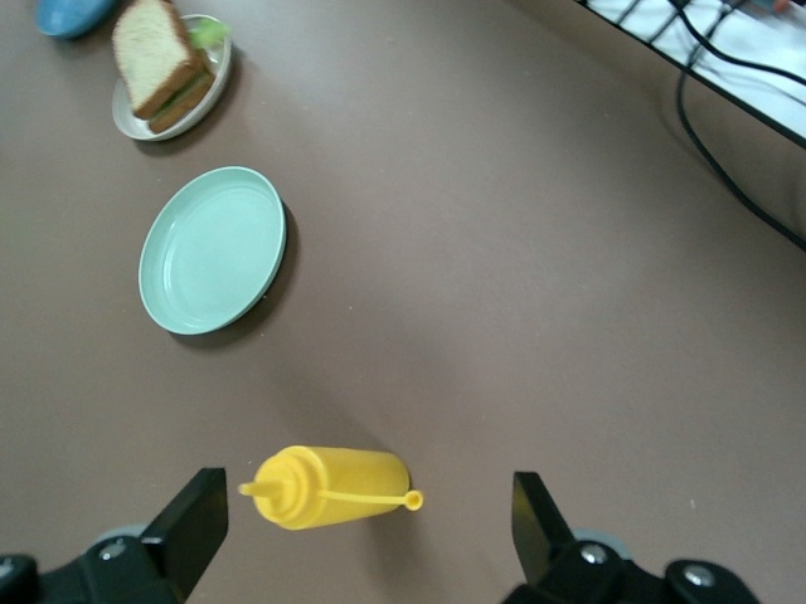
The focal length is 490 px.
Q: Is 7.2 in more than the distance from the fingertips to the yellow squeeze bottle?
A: Yes
